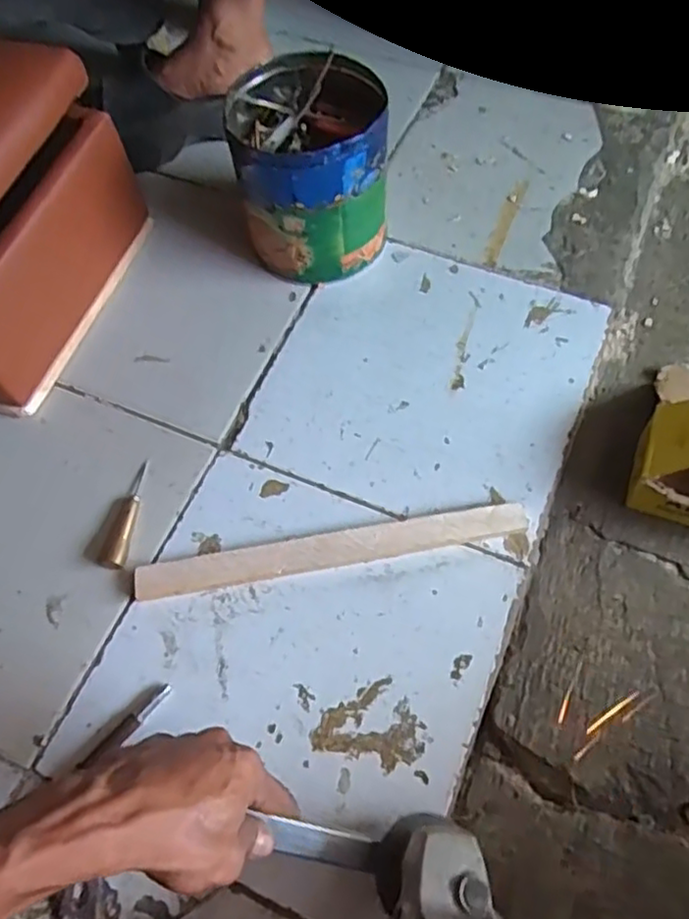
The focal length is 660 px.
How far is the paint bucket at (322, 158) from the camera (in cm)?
66.4
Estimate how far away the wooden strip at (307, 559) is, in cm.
56.0
